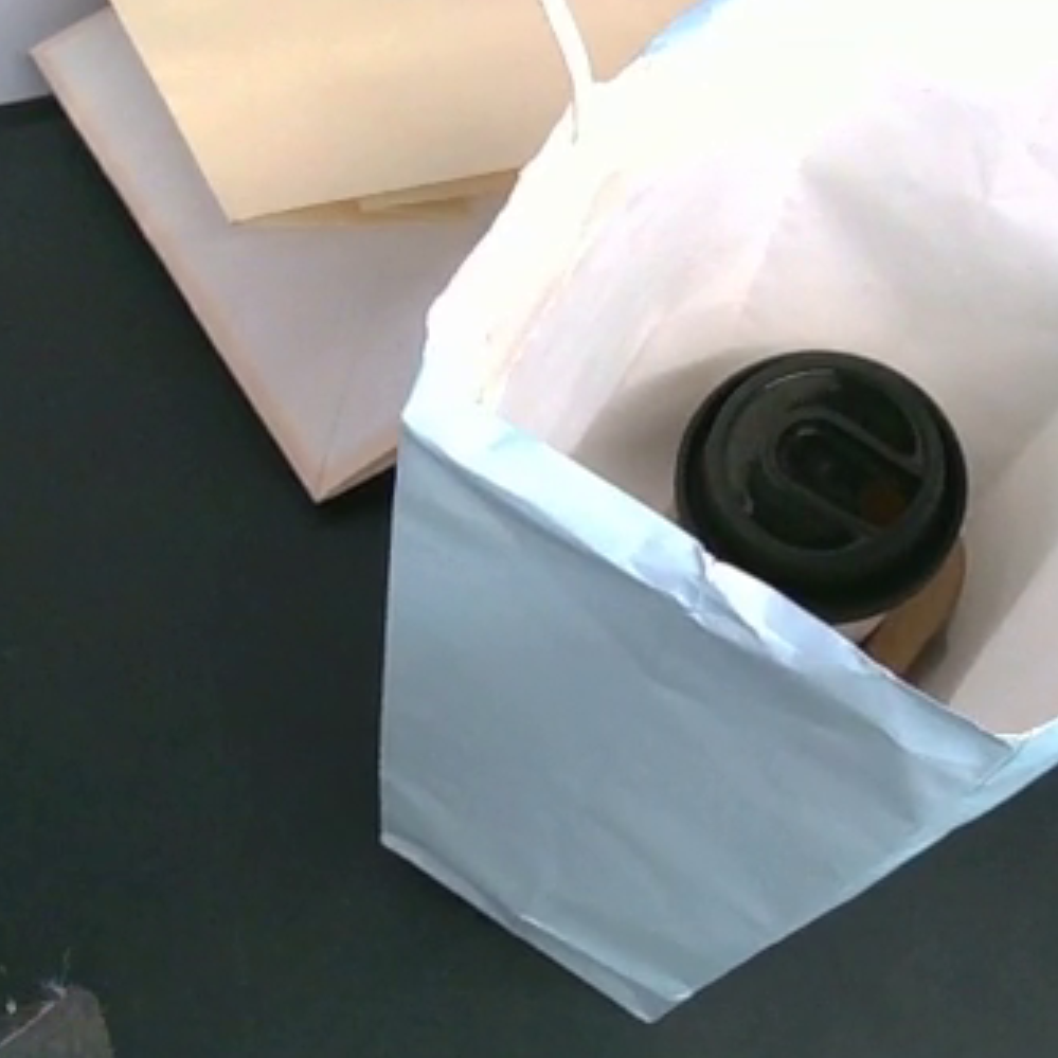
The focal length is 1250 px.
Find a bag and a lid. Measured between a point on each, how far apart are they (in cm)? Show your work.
Bag: pixel (948, 144), depth ~ 34.8 cm
Lid: pixel (821, 465), depth ~ 37.4 cm
Difference across the image ~ 9.3 cm
Depth difference = 37.4 - 34.8 = 2.6 cm
Distance = sqrt(difference across the image**2 + depth difference**2) = sqrt(9.3**2 + 2.6**2) = 9.7 cm
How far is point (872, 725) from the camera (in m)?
0.20
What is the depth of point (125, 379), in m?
0.51
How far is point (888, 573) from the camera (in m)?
0.36
